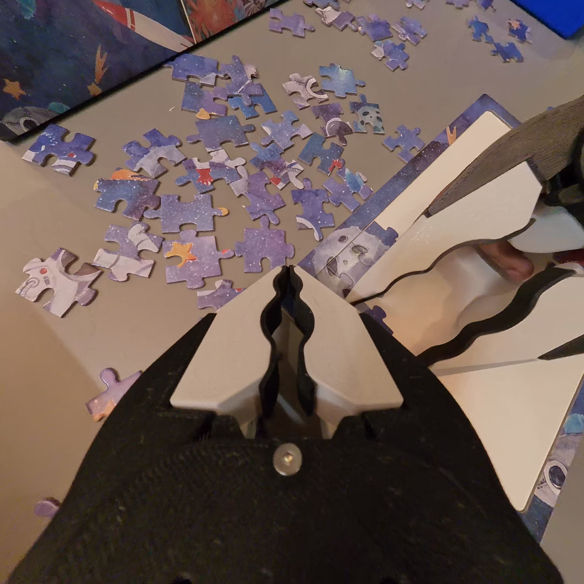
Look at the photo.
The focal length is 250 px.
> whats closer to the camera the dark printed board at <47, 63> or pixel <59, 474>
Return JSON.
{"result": "pixel <59, 474>"}
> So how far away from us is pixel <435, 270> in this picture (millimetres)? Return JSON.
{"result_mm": 180}
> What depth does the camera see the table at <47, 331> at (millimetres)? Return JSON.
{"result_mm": 128}
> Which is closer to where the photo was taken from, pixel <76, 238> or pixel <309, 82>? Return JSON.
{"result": "pixel <76, 238>"}
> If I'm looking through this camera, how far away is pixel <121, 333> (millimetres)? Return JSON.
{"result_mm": 134}
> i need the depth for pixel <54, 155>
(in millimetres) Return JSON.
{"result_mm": 153}
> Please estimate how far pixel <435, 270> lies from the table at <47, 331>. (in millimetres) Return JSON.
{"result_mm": 242}
